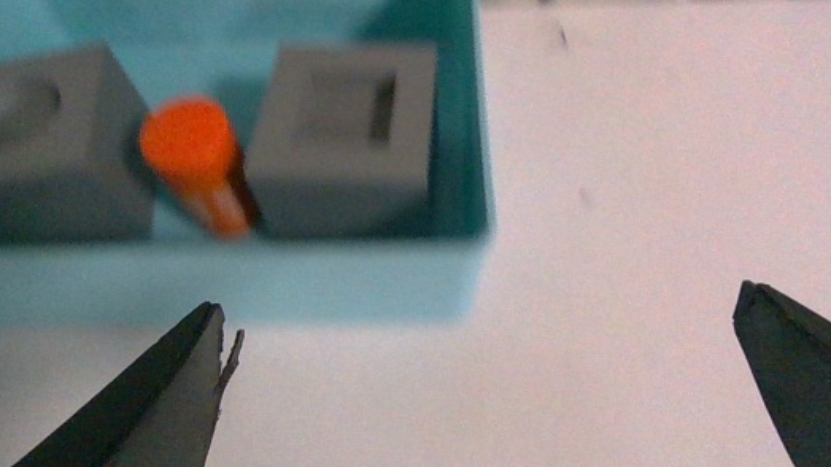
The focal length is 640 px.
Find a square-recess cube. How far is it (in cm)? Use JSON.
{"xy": [340, 146], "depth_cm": 30.9}
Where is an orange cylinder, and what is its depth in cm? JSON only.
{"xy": [188, 138], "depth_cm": 31.6}
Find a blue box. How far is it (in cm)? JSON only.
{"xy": [54, 0], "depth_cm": 45.1}
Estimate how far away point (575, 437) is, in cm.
30.7
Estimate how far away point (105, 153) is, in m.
0.331
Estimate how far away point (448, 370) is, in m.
0.329
